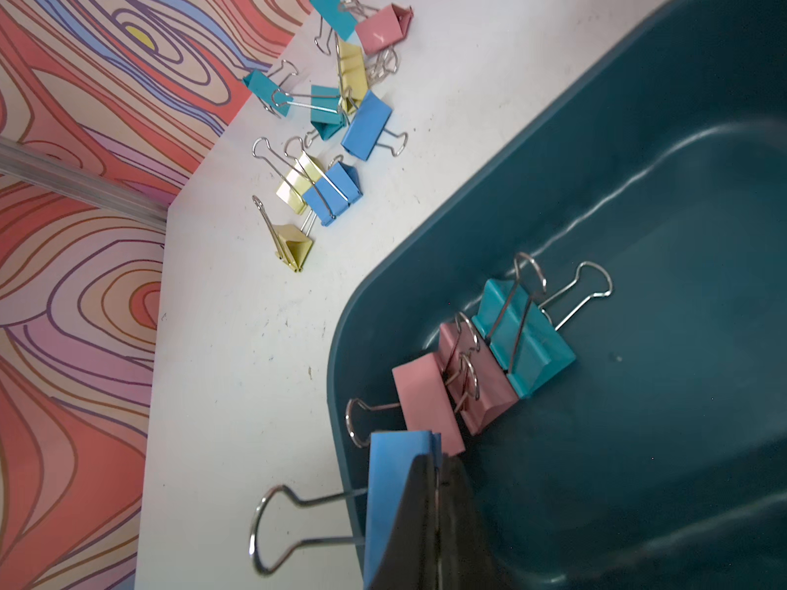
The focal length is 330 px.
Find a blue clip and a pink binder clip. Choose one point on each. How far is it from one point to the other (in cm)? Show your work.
Blue clip: pixel (373, 113), depth ≈ 29.3 cm
Pink binder clip: pixel (498, 396), depth ≈ 15.9 cm
Offset across the image ≈ 21.2 cm
Depth offset = 29.3 - 15.9 = 13.4 cm
Distance = sqrt(offset across the image^2 + depth offset^2) = sqrt(21.2^2 + 13.4^2) = 25.1 cm
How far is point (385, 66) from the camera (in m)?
0.328
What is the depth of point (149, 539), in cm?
36.5
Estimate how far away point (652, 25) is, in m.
0.116
